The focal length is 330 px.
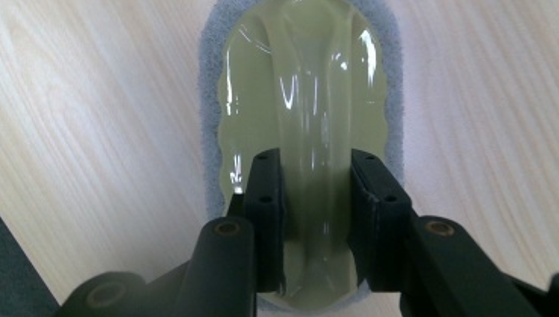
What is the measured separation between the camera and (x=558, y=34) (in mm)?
170

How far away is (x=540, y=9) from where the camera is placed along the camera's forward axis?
0.169 metres

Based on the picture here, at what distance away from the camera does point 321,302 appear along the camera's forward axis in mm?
97

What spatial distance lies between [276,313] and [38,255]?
0.152 m

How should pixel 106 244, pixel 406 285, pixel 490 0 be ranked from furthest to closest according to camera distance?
pixel 106 244 > pixel 490 0 > pixel 406 285

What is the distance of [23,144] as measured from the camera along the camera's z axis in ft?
0.635

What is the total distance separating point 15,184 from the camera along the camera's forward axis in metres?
0.198

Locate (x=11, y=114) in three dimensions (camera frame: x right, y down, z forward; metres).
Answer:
(-0.155, -0.025, 0.191)

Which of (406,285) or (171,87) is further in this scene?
(171,87)

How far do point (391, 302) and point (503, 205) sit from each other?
88 millimetres

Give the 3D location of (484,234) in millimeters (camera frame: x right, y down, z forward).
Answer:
(121, 45, 192)

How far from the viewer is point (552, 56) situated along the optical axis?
0.566 feet

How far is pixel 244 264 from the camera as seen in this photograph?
0.200 ft

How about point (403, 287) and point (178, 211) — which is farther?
point (178, 211)

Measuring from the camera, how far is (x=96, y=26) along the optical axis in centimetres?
18.0

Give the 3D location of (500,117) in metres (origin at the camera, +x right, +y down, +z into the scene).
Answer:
(0.123, -0.023, 0.179)

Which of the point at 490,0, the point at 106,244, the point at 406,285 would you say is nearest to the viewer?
the point at 406,285

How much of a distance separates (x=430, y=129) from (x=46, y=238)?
23.9 centimetres

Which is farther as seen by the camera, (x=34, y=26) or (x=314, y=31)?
(x=34, y=26)

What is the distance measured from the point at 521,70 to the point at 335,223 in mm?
155

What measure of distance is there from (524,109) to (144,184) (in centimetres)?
21.9

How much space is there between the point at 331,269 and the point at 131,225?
14.8cm

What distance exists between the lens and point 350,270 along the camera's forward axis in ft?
0.315
